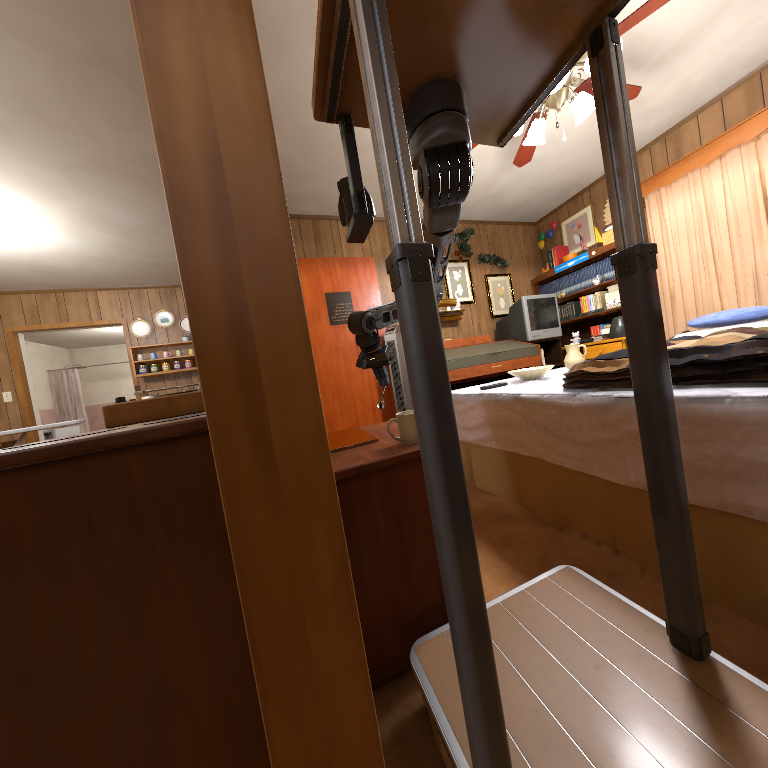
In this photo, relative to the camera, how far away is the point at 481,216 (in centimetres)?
322.3

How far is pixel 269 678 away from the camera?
354 mm

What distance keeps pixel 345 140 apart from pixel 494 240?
334.9 centimetres

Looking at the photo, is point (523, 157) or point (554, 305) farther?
point (554, 305)

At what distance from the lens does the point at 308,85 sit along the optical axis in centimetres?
152.5

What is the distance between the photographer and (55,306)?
3.263 metres

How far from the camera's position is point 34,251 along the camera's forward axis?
2521 mm

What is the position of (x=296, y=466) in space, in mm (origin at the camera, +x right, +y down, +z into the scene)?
(-120, 113, 372)

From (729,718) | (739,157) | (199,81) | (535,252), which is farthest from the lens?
(535,252)

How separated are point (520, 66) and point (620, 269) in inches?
20.22

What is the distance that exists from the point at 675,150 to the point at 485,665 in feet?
12.699

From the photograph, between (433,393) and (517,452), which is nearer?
(433,393)

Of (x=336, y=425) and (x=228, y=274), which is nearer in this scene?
(x=228, y=274)

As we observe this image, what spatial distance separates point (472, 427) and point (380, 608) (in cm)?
109.4

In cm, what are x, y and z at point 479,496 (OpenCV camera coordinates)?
(58.2, 68.6, 165.5)

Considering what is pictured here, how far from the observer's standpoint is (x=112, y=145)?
65.92 inches

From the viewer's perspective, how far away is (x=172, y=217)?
0.336m

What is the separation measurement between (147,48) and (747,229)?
3.467 metres

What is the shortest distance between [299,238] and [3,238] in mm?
2426

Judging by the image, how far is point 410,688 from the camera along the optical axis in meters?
0.711

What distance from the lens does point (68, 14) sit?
3.661 ft

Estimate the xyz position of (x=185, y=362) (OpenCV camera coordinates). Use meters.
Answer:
(-2.616, -0.283, 3.576)

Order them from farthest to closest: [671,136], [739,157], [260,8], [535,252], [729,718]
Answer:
[535,252] → [671,136] → [739,157] → [260,8] → [729,718]
